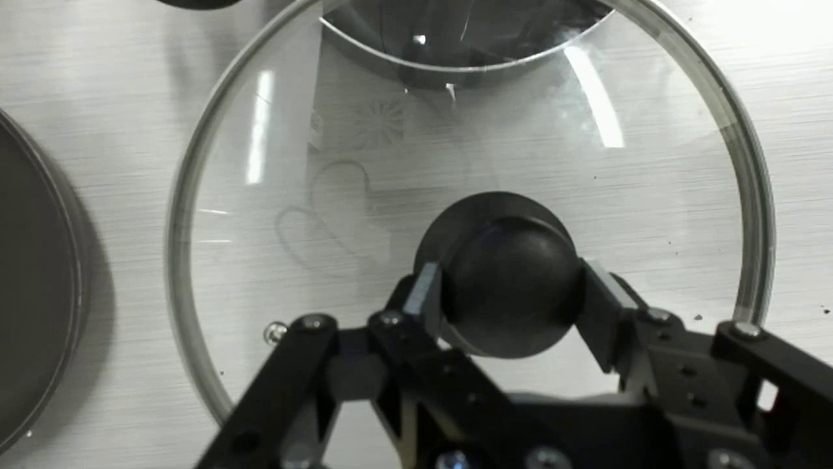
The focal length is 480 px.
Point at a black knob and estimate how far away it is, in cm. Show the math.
Pixel: (498, 243)
Edges: (468, 196), (533, 353)
Apparent size = √((533 - 468)² + (353 - 196)²) = 170 px
Actual size ≈ 6.0 cm
Distance = focal length × actual size / apparent size = 480 × 6.0 / 170 = 16.9 cm
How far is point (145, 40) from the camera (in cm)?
35.4
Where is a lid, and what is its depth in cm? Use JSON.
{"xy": [582, 144], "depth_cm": 36.8}
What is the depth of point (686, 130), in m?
0.367
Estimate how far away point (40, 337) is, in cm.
36.5
